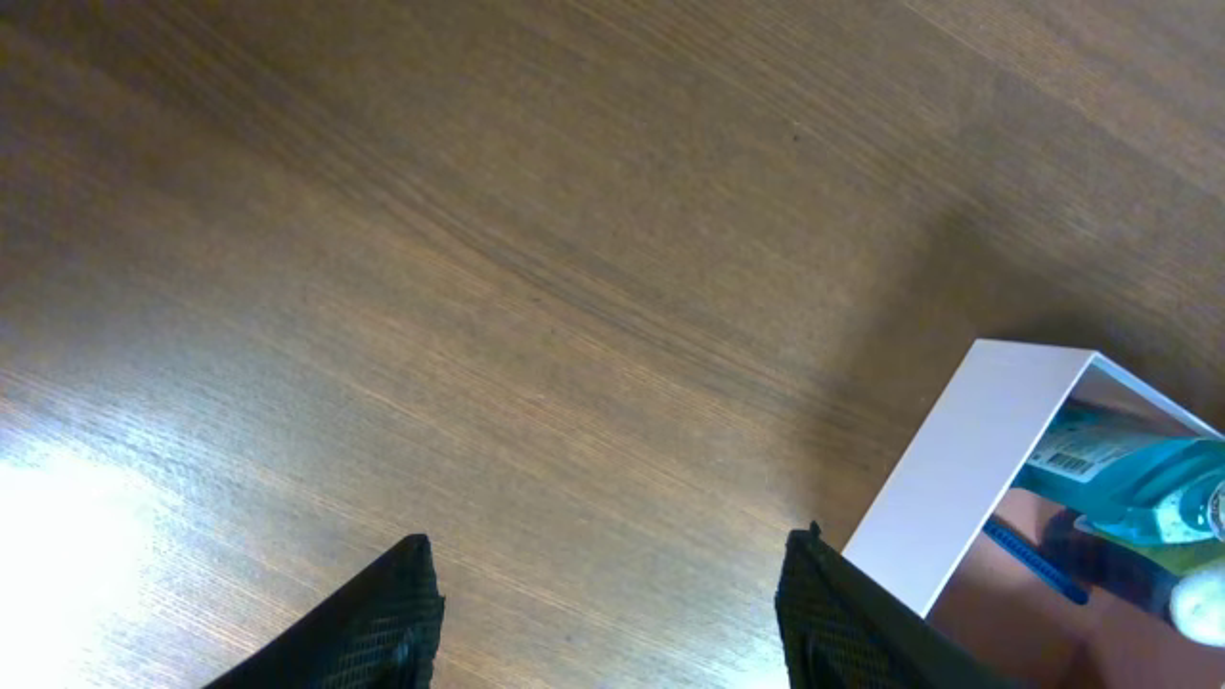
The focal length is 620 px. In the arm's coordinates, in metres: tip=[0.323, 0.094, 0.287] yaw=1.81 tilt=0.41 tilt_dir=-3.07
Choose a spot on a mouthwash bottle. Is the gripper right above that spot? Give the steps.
Mouthwash bottle: at (1134, 477)
Where the gripper would land: (576, 376)
Error right in the image ≈ 0.273 m
Error up in the image ≈ -0.038 m
Image right, in the arm's axes = (cos(yaw), sin(yaw)) = (cos(1.81), sin(1.81)) = (-0.237, 0.972)
Image up, in the arm's axes = (-sin(yaw), cos(yaw)) = (-0.972, -0.237)
Move = error right × image right + error up × image up = 0.273 × (-0.237, 0.972) + (-0.038) × (-0.972, -0.237) = (-0.028, 0.274) m
Goal = tip + move = (0.323, 0.094) + (-0.028, 0.274) = (0.295, 0.368) m
Distance to move = √((-0.028)² + 0.274²) = 0.275 m
Lined up (within 0.02 m)? 0.275 ≥ 0.02, so no
